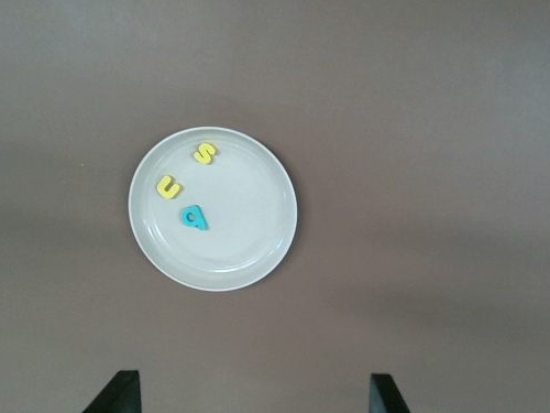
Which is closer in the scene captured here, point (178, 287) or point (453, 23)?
point (453, 23)

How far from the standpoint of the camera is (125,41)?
495 millimetres

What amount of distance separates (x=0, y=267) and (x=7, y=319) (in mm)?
78

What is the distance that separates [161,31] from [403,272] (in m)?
0.406

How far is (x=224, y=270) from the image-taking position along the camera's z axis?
1.770 feet

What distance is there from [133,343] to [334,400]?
290 mm

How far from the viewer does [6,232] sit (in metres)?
0.553

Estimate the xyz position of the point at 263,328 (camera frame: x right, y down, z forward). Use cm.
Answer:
(-1.5, 16.3, 56.1)

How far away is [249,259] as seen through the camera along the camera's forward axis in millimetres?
535

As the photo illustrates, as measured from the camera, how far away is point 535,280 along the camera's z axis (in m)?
0.525

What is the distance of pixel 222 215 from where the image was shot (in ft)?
1.729

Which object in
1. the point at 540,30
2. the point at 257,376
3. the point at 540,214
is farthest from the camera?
the point at 257,376

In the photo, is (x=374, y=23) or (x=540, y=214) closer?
(x=374, y=23)

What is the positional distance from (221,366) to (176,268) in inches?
6.16

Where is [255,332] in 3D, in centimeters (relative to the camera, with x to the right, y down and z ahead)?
(-2.6, 16.9, 56.3)

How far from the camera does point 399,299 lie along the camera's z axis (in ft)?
1.775

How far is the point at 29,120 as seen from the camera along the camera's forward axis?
1.706 feet

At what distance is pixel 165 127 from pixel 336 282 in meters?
0.284

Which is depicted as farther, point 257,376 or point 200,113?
point 257,376

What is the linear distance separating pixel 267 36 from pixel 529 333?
49.7cm

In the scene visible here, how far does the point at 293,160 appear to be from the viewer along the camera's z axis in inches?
20.14

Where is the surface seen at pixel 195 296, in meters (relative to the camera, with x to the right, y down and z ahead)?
(-0.105, 0.119, 0.557)

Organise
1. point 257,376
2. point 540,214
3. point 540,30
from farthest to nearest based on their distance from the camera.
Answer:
point 257,376
point 540,214
point 540,30
